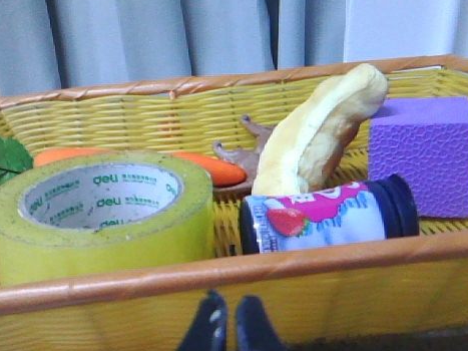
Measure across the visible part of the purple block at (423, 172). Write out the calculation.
Real size ~ 7.7 cm
Opposite edges: (423, 98), (423, 216)
Size in pixels = 216 - 98 = 118 px
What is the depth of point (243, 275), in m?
0.158
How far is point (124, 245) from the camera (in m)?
0.204
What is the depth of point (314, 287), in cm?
17.3
